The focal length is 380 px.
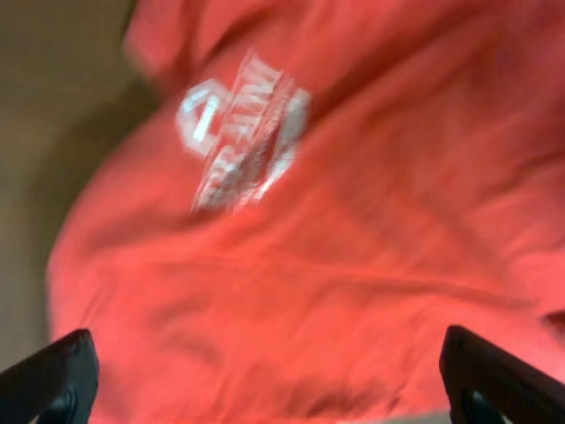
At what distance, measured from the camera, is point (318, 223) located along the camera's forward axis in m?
0.30

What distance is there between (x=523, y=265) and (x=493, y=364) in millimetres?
374

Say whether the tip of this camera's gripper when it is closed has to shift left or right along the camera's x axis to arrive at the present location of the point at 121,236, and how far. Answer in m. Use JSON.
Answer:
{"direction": "left", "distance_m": 0.101}

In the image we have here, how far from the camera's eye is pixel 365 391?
327 millimetres

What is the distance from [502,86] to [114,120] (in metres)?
0.34

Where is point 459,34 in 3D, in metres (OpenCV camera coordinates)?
(0.153, -0.154, 0.333)

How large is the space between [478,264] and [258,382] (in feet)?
0.77

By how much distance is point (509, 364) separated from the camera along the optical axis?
0.07m

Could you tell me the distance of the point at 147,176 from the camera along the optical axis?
0.800 feet

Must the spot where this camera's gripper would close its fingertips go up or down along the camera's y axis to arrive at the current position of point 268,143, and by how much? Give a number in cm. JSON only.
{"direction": "up", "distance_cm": 8.3}

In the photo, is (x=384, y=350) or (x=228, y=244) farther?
(x=384, y=350)

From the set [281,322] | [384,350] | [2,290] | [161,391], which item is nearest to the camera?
[2,290]

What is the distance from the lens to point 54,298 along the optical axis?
0.764 ft

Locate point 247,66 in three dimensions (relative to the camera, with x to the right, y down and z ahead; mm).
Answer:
(-24, -99, 260)

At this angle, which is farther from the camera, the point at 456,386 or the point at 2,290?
the point at 2,290

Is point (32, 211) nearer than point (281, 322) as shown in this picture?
Yes

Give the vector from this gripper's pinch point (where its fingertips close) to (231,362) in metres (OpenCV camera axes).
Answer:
(-0.034, 0.076, 0.183)

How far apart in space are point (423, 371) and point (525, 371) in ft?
1.04

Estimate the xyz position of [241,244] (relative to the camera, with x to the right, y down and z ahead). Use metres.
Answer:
(-0.030, 0.023, 0.276)

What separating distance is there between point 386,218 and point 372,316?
3.32 inches

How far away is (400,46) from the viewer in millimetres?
312

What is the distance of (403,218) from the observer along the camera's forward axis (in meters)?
0.33

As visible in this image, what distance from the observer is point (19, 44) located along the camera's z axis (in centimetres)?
21.6

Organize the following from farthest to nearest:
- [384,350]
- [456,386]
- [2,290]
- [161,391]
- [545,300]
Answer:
[545,300] > [384,350] > [161,391] > [2,290] > [456,386]

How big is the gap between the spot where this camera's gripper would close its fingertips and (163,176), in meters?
0.18

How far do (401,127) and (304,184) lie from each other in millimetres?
102

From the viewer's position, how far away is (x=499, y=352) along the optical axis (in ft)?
0.25
